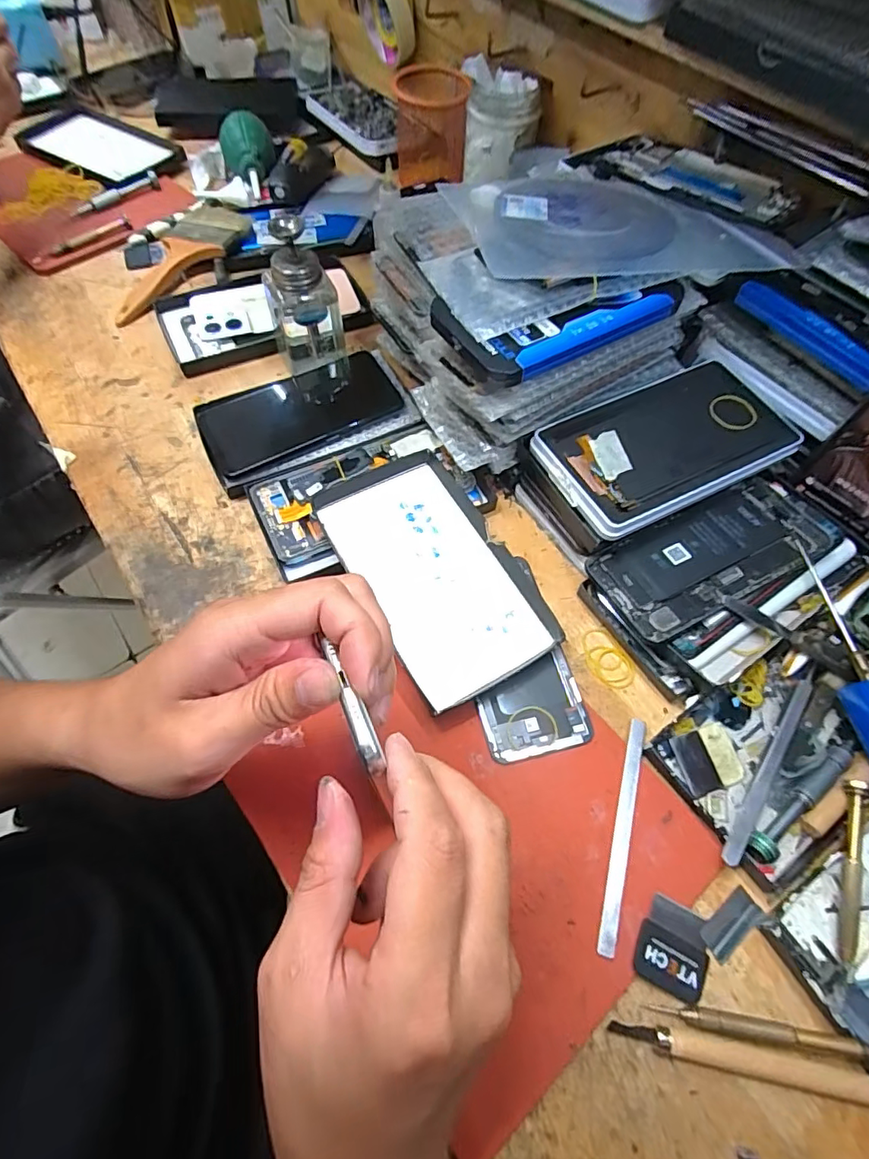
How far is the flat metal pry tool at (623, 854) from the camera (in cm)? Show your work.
Opposite edges: (639, 720), (605, 959)
Actual span across the line of sight ≈ 14.2 cm
Span in pixels = √((639 - 605)² + (959 - 720)²) = 241 px
Focal length ≈ 530 px
Distance = focal length × actual span / span in pixels = 530 × 14.2 / 241 = 31.2 cm
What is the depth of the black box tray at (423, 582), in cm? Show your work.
Opposite edges: (372, 470), (503, 682)
Actual span across the line of sight ≈ 17.6 cm
Span in pixels = √((503 - 372)² + (682 - 470)²) = 249 px
Distance = focal length × actual span / span in pixels = 530 × 17.6 / 249 = 37.5 cm
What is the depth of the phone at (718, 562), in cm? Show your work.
Opposite edges: (618, 616), (827, 517)
Actual span across the line of sight ≈ 16.2 cm
Span in pixels = √((827 - 618)² + (616 - 517)²) = 231 px
Distance = focal length × actual span / span in pixels = 530 × 16.2 / 231 = 37.2 cm
